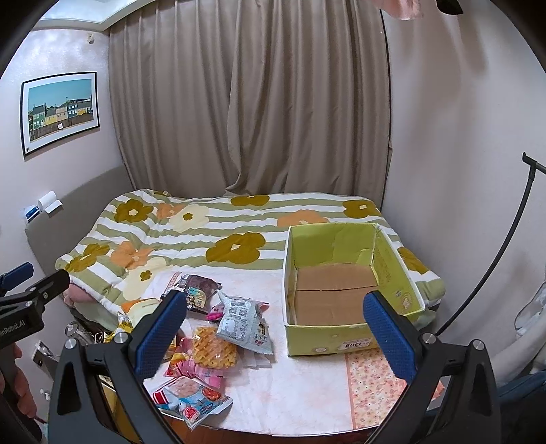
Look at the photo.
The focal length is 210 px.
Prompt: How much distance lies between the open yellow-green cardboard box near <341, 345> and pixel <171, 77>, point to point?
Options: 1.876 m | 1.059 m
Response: 1.876 m

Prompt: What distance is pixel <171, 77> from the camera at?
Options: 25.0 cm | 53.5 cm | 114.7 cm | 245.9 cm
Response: 114.7 cm

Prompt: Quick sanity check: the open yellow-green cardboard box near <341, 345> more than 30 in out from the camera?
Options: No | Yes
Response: No

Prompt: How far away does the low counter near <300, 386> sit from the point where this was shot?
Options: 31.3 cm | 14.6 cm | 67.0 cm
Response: 31.3 cm

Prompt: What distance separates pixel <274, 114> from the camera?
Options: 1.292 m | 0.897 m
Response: 1.292 m

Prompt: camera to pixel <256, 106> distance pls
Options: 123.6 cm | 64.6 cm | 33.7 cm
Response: 123.6 cm

